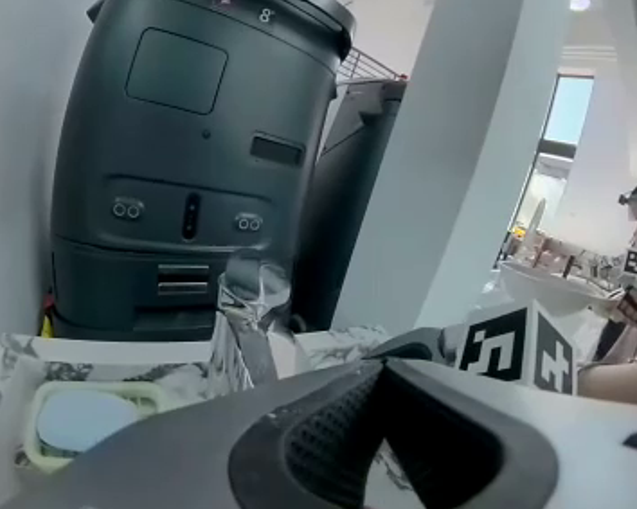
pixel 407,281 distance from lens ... 473 millimetres
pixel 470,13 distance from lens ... 343 millimetres
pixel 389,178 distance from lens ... 528 millimetres
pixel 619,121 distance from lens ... 2543 millimetres
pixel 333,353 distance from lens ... 339 millimetres
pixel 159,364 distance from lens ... 241 millimetres
